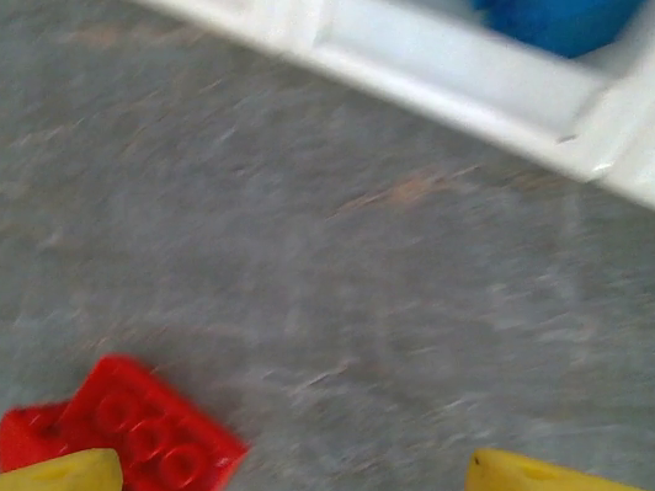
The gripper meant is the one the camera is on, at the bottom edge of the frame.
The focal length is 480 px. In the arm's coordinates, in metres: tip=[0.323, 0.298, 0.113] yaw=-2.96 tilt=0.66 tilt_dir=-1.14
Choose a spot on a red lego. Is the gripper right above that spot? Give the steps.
Red lego: at (179, 458)
Going straight down, the gripper lands at: (339, 427)
Gap right in the picture ≈ -0.056 m
Gap up in the picture ≈ -0.010 m
Picture right, in the arm's axes = (cos(yaw), sin(yaw)) = (cos(-2.96), sin(-2.96)) = (-0.984, -0.181)
Picture up, in the arm's axes = (-sin(yaw), cos(yaw)) = (0.181, -0.984)
Move = gap right × picture right + gap up × picture up = -0.056 × (-0.984, -0.181) + (-0.010) × (0.181, -0.984) = (0.053, 0.020) m
New position = tip + move = (0.323, 0.298) + (0.053, 0.020) = (0.376, 0.318) m
Distance to move = √(0.053² + 0.020²) = 0.057 m
Lined up (within 0.02 m)? 0.057 ≥ 0.02, so no
